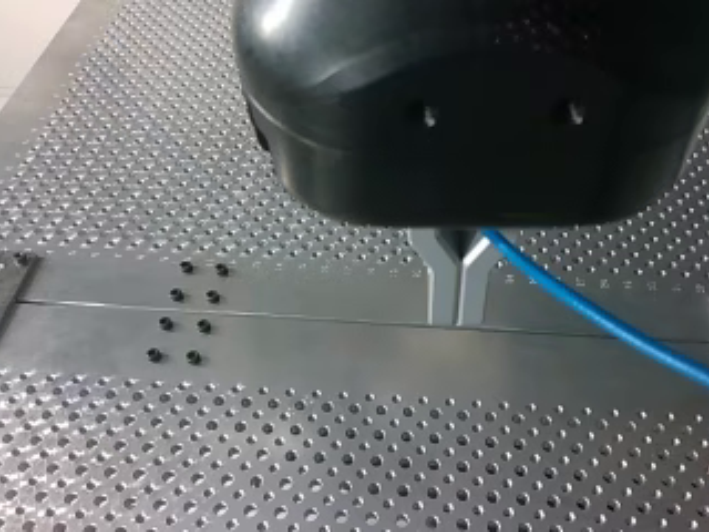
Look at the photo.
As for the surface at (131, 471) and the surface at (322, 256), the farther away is the surface at (322, 256).
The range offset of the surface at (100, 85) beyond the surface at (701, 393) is 28.9 cm.
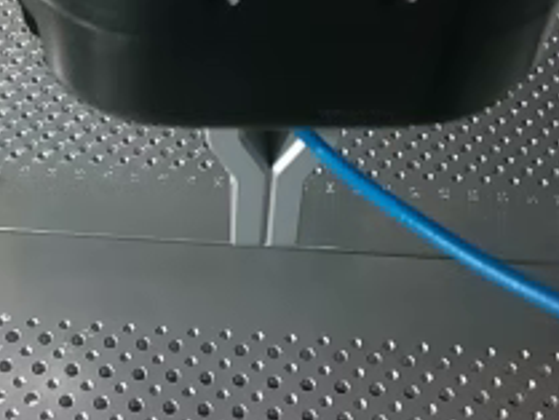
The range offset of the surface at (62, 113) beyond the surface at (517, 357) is 9.5 cm.
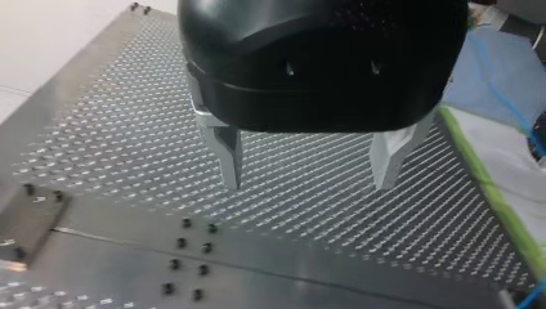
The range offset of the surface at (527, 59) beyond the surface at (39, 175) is 95.9 cm.
